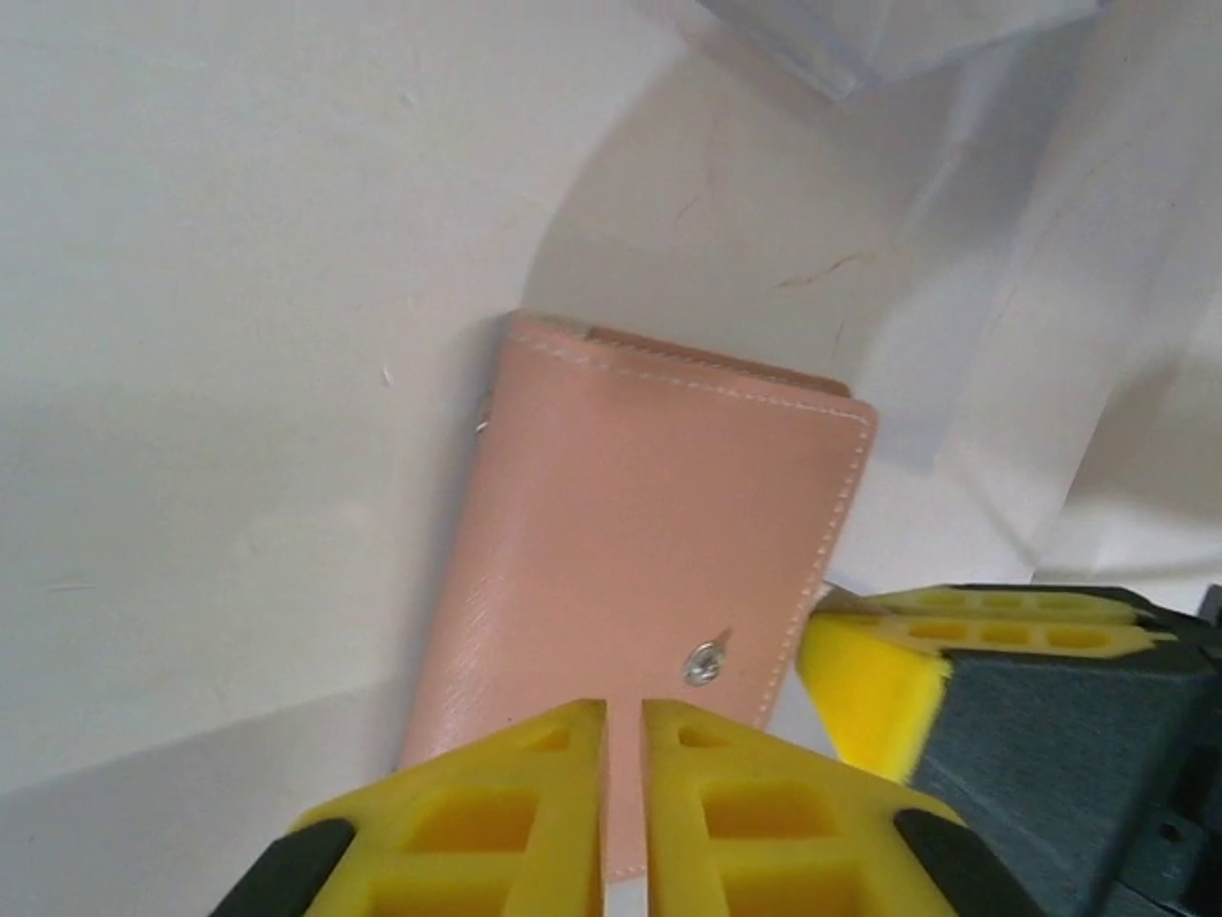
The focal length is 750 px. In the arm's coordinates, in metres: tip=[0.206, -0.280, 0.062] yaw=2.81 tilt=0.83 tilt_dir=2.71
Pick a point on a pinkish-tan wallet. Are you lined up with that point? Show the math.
Pinkish-tan wallet: pixel (659, 497)
Spot straight below the gripper: (464, 618)
Error right in the picture ≈ 0.032 m
Error up in the picture ≈ 0.010 m
Picture right, in the arm's axes = (cos(yaw), sin(yaw)) = (cos(2.81), sin(2.81)) = (-0.946, 0.326)
Picture up, in the arm's axes = (-sin(yaw), cos(yaw)) = (-0.326, -0.946)
Move = error right × picture right + error up × picture up = 0.032 × (-0.946, 0.326) + 0.010 × (-0.326, -0.946) = (-0.034, 0.001) m
Target = tip + move = (0.206, -0.280) + (-0.034, 0.001) = (0.172, -0.279) m
Distance to move = √((-0.034)² + 0.001²) = 0.034 m
Lined up (within 0.02 m)? 0.034 ≥ 0.02, so no
